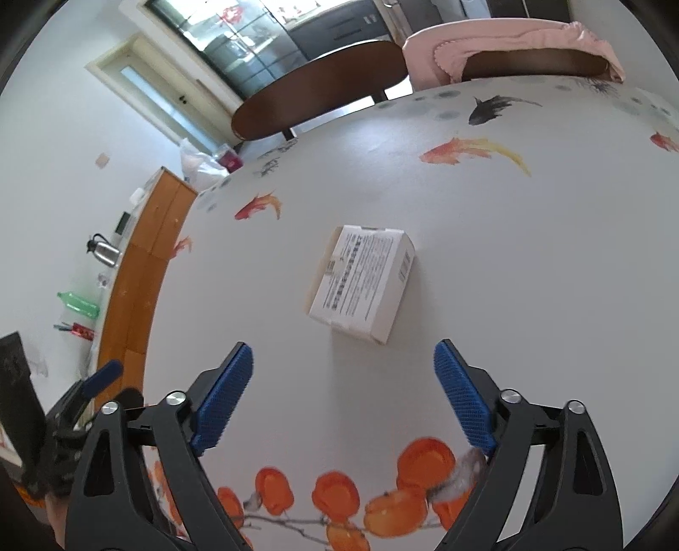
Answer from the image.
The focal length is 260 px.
> Measure the width of the small white printed box from the image.
approximately 3.1 inches
> Camera-to-small white printed box range?
approximately 8.6 inches
> please estimate depth for the white table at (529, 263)
approximately 7.6 inches
